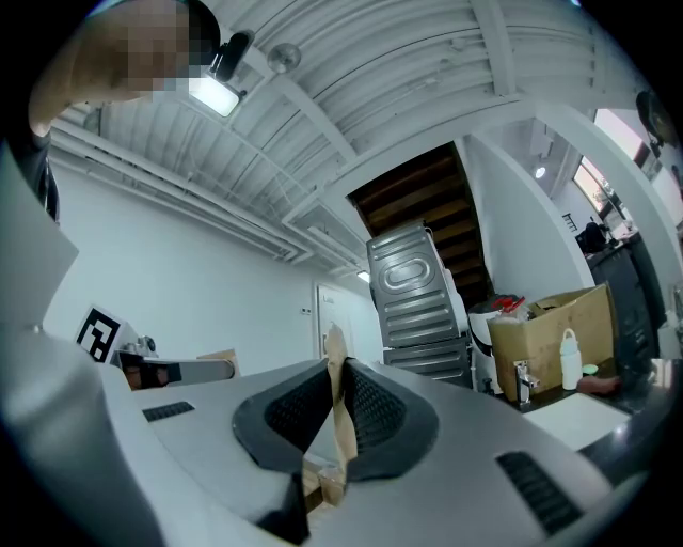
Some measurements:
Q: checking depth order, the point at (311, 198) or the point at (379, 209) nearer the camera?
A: The point at (311, 198).
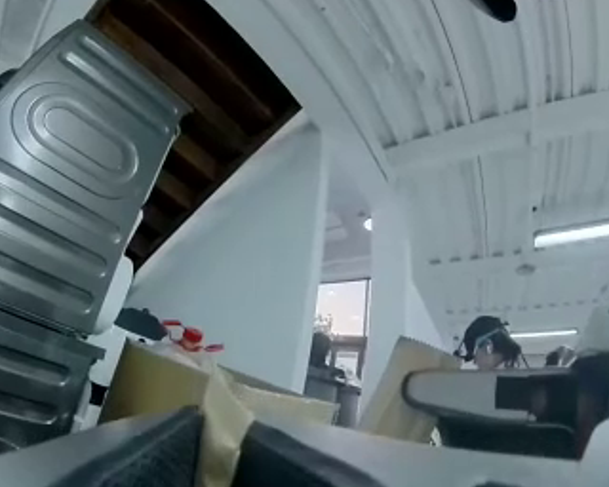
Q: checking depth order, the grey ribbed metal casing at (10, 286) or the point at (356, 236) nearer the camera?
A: The grey ribbed metal casing at (10, 286).
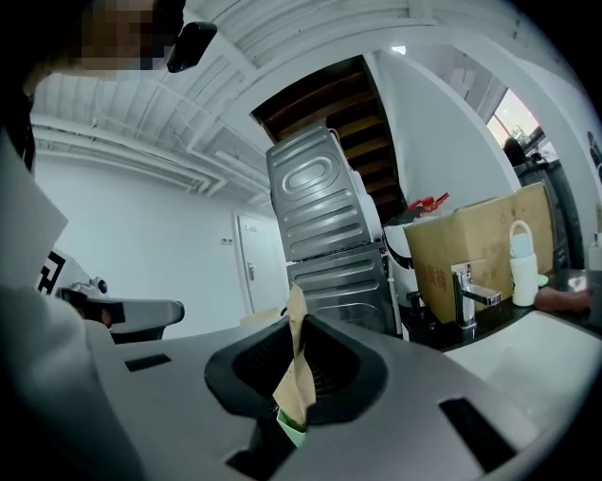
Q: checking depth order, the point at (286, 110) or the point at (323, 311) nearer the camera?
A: The point at (323, 311).
